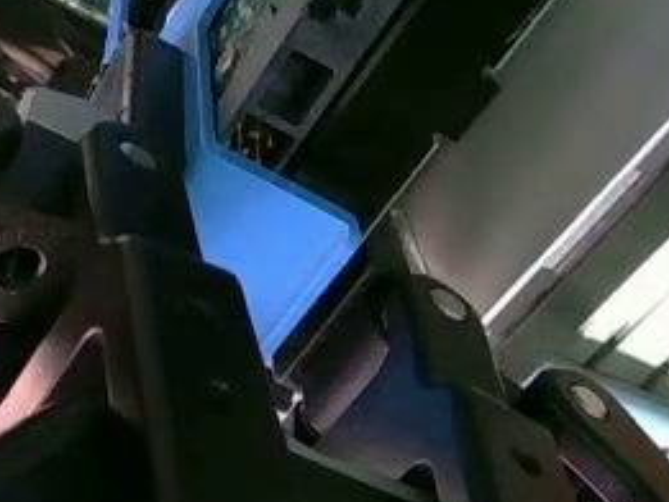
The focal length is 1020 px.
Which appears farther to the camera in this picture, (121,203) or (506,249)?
(506,249)

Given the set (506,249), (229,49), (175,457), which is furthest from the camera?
(506,249)

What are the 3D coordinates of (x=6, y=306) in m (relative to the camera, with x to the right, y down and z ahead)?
(-0.035, 0.006, 0.104)

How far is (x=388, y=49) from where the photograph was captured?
13.3 cm

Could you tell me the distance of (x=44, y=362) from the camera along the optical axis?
99 millimetres

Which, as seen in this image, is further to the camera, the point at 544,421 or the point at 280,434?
the point at 544,421

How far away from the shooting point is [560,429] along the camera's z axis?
12.2cm

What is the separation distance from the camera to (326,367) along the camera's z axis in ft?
0.43

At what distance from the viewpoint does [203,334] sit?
0.290 feet

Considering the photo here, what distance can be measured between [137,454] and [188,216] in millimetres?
39

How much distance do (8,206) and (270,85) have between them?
0.04 meters

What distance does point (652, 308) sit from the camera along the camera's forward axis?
602 mm

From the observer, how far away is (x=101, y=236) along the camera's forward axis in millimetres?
98

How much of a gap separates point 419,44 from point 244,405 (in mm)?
66

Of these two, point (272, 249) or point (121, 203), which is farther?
point (272, 249)

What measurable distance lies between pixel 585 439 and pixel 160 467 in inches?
2.46

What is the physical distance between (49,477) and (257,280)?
2.57 inches

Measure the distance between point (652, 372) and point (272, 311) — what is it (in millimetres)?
529

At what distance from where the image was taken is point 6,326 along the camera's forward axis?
10.6 cm

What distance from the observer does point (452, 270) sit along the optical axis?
423 mm

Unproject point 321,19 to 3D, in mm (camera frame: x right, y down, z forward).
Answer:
(-2, -30, 131)

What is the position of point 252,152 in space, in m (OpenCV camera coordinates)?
(-0.011, -0.014, 0.139)

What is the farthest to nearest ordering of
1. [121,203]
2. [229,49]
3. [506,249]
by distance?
[506,249], [229,49], [121,203]
